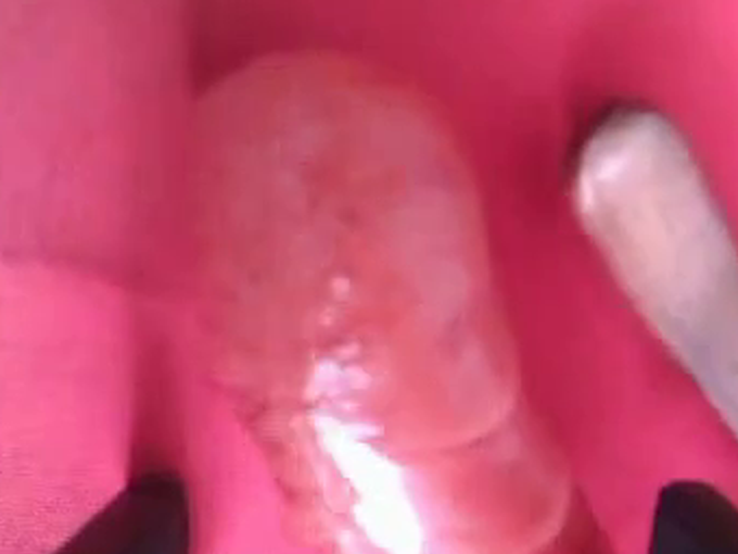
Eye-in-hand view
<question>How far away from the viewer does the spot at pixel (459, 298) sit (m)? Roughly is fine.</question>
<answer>I'd estimate 0.10 meters.</answer>
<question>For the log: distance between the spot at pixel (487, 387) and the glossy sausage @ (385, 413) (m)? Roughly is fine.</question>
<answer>It's about 0.01 meters.</answer>
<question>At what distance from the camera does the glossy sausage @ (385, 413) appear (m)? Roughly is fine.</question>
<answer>Approximately 0.09 meters.</answer>
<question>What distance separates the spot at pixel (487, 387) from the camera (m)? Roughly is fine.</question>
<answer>0.10 meters or so.</answer>
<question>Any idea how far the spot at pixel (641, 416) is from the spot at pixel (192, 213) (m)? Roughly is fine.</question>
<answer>I'd say 0.07 meters.</answer>
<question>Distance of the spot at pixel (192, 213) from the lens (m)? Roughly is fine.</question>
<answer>Maybe 0.10 meters.</answer>
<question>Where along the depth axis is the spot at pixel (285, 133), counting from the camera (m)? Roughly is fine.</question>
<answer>0.09 meters.</answer>
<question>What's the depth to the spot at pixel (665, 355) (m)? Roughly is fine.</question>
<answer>That's 0.13 meters.</answer>
